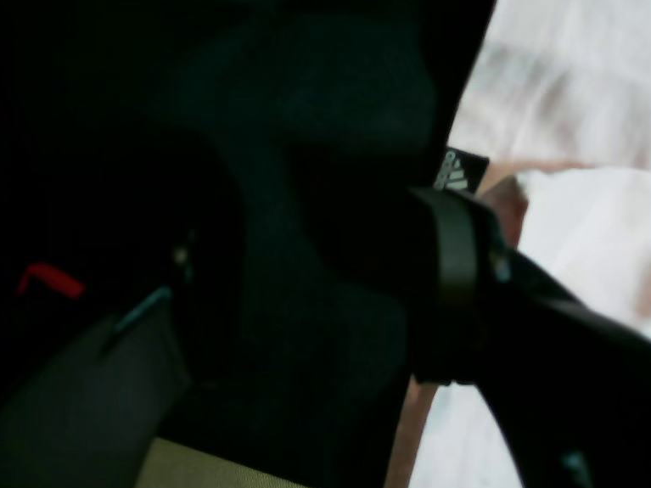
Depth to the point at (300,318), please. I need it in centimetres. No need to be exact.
The camera is 19 cm from the point at (300,318).

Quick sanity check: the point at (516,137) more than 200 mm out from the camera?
no

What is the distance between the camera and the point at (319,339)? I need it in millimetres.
It's 193 mm away.

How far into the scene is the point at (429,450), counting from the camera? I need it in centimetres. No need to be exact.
17 cm or so.

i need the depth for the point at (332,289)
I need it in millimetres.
Maybe 189 mm.

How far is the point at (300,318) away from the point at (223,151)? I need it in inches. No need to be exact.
It's about 3 in.

